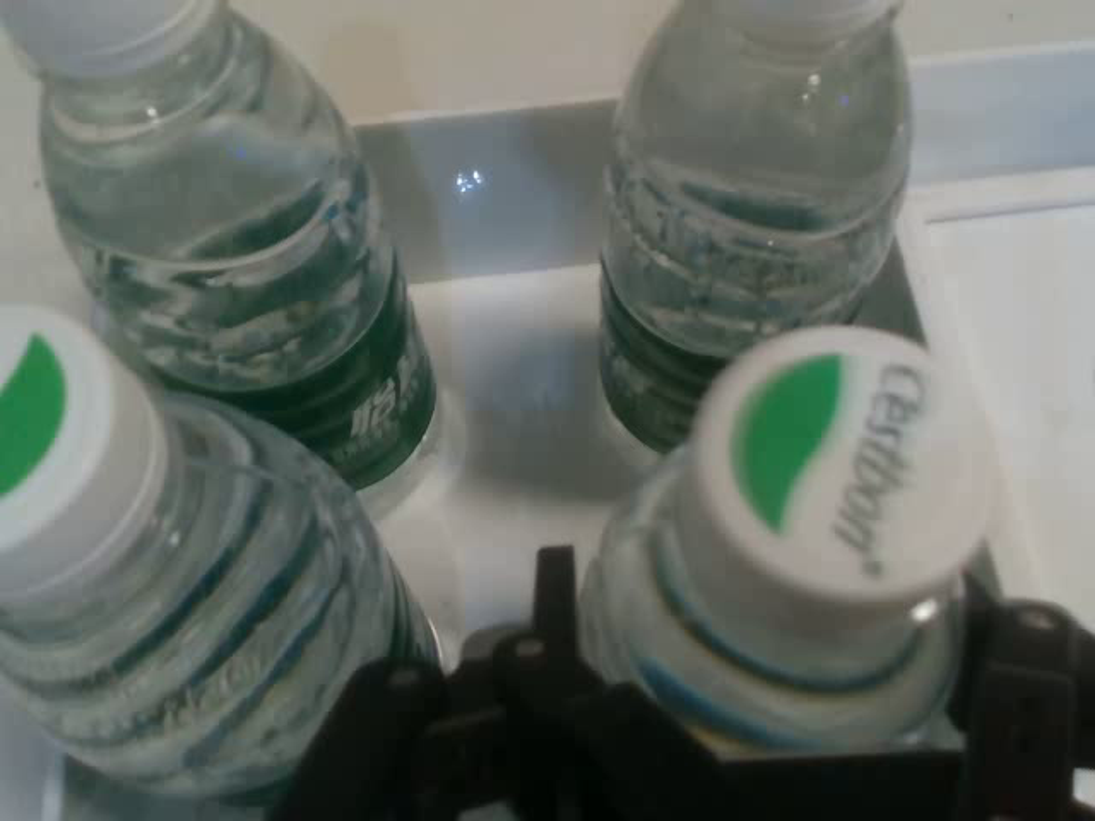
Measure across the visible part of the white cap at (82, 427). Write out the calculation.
True size ≈ 2.8 cm
Edge pixels: (82, 327), (82, 584)
Apparent size = 584 - 327 = 257 px
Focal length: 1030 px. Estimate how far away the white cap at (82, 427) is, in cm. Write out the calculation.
Depth = focal length × true size / apparent size = 1030 × 2.8 / 257 = 11.2 cm
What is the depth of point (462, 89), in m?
0.371
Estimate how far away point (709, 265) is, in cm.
19.6
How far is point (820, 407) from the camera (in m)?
0.114
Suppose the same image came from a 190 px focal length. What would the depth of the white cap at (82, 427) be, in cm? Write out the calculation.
Depth = focal length × true size / apparent size = 190 × 2.8 / 257 = 2.1 cm
